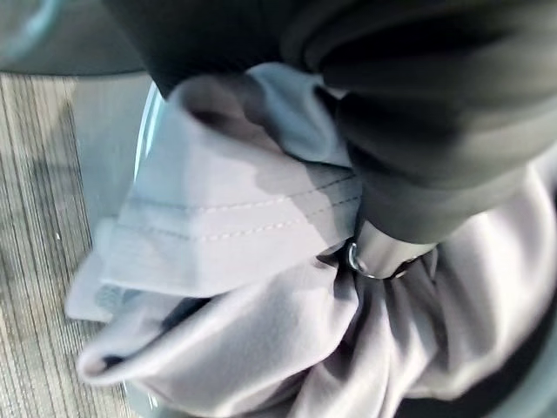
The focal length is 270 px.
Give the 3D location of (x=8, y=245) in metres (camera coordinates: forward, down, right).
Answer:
(0.360, 0.027, -0.369)

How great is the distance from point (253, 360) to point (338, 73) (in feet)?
0.25

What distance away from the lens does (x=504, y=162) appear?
0.209ft

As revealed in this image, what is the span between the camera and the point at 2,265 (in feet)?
1.16

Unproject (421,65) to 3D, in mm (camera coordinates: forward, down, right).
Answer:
(53, -31, 26)

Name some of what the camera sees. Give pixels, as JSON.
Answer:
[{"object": "laundry", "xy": [236, 219]}]

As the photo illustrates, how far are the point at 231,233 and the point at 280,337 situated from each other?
0.03 metres

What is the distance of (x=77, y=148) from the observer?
416 millimetres

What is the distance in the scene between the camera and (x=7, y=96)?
0.36m

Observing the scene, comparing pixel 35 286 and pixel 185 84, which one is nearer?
pixel 185 84

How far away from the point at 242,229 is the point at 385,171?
38 mm

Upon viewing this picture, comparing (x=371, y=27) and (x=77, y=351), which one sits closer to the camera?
(x=371, y=27)

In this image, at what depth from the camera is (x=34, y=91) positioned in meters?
0.38

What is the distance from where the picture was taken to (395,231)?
77 mm

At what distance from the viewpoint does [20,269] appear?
37.0cm

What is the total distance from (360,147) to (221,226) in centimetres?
4.1

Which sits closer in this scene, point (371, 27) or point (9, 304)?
point (371, 27)

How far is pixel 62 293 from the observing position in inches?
15.88
